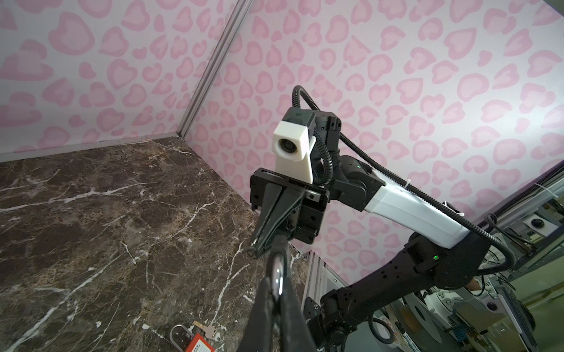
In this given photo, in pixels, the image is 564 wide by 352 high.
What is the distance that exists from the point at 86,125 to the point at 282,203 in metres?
0.589

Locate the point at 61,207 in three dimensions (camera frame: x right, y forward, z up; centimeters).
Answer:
(-41.9, 38.7, -5.8)

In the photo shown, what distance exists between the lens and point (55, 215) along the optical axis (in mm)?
374

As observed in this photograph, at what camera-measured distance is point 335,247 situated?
0.806 meters

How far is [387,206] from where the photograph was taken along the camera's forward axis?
1.026ft

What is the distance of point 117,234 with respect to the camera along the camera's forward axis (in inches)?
16.44

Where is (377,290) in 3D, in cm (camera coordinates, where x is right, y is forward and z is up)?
(22.0, 41.7, -22.7)

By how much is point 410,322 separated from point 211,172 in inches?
39.48

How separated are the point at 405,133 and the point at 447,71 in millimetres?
185

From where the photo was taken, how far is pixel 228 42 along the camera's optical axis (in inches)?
27.31

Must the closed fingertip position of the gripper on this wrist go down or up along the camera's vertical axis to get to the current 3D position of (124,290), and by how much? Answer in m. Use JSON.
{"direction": "down", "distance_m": 0.146}

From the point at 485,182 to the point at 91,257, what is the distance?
1023 millimetres

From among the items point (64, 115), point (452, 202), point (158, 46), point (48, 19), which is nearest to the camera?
point (48, 19)

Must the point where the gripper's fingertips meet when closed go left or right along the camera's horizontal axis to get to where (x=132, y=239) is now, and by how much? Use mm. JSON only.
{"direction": "left", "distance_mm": 308}

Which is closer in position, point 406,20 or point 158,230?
point 158,230

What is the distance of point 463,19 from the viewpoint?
53.2cm

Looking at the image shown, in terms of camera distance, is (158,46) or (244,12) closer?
(158,46)

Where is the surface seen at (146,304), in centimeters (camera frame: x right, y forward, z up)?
(-23.9, 36.8, -22.5)

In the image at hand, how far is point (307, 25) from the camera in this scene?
24.91 inches

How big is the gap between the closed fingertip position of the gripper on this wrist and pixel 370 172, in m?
0.282

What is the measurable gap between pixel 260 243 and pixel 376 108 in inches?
24.72

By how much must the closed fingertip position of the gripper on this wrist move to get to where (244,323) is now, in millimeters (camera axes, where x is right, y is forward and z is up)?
(-68, 362, -269)

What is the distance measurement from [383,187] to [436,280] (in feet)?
0.664

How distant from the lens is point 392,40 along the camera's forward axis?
0.586 metres

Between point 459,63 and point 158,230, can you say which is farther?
point 459,63

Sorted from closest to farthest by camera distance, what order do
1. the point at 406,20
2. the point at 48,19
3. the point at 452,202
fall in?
the point at 48,19 → the point at 406,20 → the point at 452,202

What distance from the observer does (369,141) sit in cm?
67.5
